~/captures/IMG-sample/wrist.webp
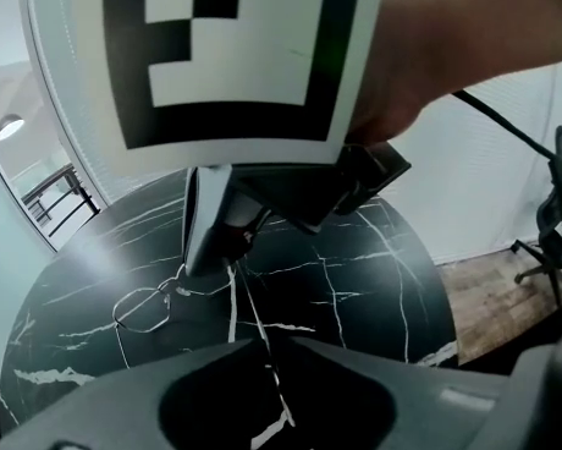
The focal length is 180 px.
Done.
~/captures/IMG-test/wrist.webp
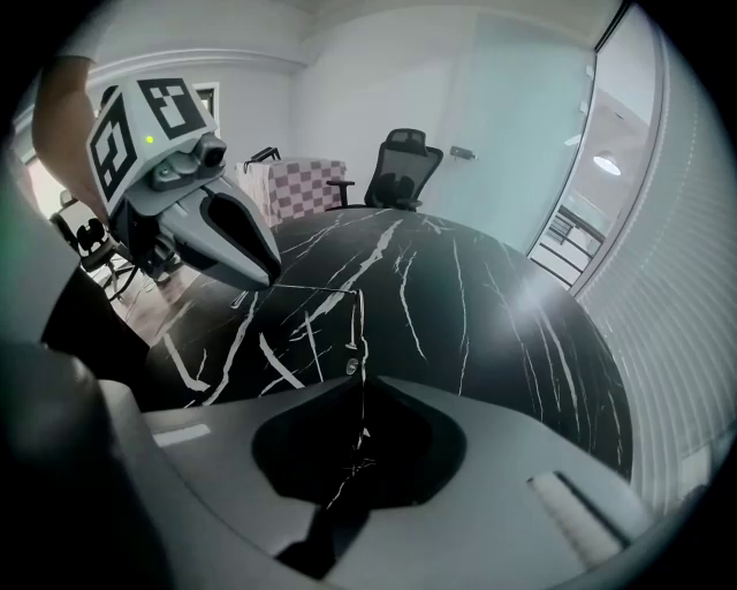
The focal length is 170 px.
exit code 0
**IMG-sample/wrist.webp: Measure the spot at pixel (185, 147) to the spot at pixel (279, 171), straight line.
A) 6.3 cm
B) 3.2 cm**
B) 3.2 cm

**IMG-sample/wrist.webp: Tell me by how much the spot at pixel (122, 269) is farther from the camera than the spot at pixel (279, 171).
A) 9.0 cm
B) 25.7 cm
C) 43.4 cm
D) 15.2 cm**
D) 15.2 cm

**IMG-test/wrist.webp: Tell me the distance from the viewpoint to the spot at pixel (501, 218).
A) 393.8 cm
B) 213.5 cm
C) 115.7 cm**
C) 115.7 cm

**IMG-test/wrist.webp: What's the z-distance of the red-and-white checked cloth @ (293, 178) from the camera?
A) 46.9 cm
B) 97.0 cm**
B) 97.0 cm

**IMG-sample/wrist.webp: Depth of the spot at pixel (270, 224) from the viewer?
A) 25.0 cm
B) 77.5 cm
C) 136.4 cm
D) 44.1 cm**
A) 25.0 cm

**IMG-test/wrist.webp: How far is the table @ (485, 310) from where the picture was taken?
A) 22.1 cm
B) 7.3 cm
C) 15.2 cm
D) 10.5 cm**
A) 22.1 cm

